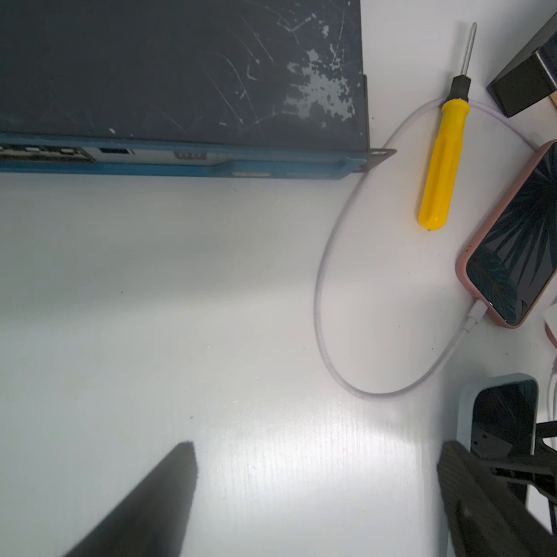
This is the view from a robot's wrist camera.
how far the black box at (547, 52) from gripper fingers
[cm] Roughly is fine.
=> 28 cm.
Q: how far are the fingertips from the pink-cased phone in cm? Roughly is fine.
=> 25 cm.
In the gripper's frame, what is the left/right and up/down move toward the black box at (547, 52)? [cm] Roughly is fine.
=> Right: 16 cm, up: 12 cm.
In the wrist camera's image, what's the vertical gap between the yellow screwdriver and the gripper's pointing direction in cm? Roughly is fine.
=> Up: 5 cm.
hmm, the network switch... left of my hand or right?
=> Left.
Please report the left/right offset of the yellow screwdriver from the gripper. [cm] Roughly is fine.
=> Right: 9 cm.
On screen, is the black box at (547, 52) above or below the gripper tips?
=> Above.
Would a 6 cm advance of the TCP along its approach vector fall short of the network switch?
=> Yes.
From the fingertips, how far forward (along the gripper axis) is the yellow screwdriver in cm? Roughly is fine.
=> 18 cm.
